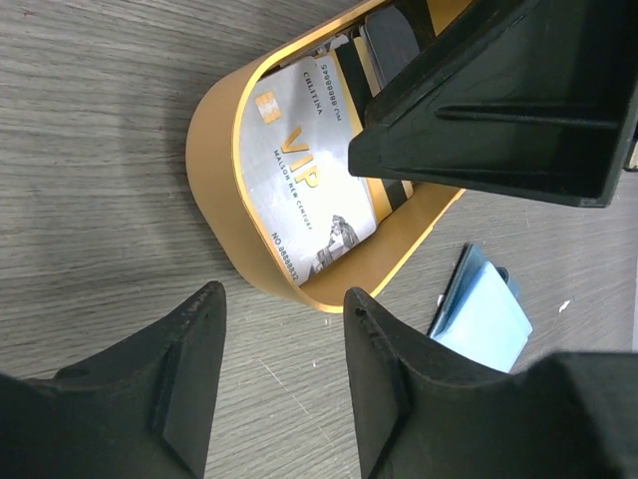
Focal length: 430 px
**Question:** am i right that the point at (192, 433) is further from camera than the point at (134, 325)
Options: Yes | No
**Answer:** No

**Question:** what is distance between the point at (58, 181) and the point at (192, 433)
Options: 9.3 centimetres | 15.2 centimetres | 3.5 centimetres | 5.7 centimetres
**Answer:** 9.3 centimetres

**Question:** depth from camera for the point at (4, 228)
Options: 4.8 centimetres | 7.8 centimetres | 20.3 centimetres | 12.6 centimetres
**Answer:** 12.6 centimetres

